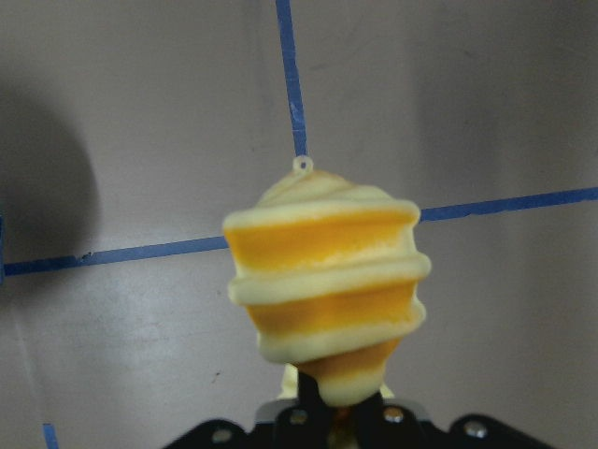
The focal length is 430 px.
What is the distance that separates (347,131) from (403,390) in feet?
0.715

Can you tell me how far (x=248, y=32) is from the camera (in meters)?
0.316

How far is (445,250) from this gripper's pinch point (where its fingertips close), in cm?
21.2

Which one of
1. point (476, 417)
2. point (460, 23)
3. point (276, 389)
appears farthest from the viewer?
point (276, 389)

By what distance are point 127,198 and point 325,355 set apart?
27.0 centimetres

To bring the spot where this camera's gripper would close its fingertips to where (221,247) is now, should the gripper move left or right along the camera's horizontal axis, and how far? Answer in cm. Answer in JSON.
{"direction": "left", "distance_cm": 7.4}

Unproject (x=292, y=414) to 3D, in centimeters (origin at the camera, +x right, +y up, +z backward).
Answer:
(-0.2, -5.0, -11.4)

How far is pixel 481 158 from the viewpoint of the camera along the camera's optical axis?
33.0 cm

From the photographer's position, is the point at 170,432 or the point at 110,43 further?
the point at 170,432

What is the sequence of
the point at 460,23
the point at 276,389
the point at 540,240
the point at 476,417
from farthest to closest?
the point at 276,389 → the point at 540,240 → the point at 460,23 → the point at 476,417

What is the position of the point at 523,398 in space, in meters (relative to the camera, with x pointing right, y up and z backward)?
(0.187, -0.146, -0.364)

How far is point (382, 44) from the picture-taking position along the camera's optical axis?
0.316 meters

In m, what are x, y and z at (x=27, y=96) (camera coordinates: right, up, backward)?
(-0.205, 0.096, -0.325)

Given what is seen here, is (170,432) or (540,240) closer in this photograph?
(540,240)

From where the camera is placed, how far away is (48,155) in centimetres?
33.3

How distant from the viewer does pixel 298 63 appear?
31.9cm

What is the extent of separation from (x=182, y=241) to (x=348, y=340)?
0.830ft

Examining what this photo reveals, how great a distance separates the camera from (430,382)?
362 mm

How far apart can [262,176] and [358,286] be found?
23.1 cm

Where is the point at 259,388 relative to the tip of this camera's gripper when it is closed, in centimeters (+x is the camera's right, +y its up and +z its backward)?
(-4.7, -8.0, -20.5)

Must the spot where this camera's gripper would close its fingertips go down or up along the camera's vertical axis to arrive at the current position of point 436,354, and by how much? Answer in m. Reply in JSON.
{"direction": "down", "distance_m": 0.050}

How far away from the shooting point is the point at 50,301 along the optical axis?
1.157 ft

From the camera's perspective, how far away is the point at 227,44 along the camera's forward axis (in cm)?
31.7

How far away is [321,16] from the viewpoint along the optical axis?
0.313m

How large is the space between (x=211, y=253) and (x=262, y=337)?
23.3 centimetres

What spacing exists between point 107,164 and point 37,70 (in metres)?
0.084

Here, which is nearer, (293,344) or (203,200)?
(293,344)
